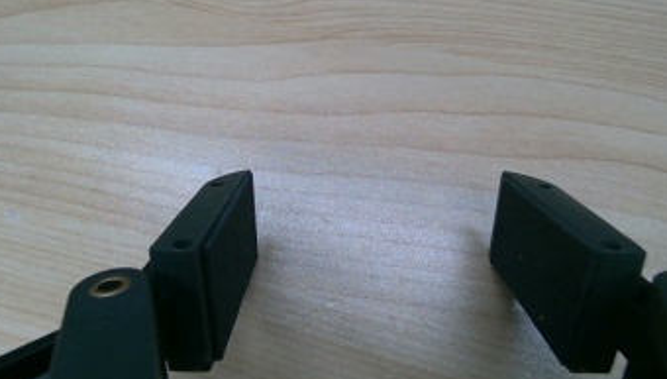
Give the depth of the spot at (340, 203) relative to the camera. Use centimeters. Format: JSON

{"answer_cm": 11.9}

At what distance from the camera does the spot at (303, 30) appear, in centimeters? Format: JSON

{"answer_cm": 15.1}

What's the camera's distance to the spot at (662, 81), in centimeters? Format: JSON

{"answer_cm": 14.0}

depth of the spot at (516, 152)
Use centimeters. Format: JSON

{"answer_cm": 12.7}

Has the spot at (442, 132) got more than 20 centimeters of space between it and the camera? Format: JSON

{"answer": false}

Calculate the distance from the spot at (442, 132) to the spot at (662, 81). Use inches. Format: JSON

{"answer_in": 3.1}

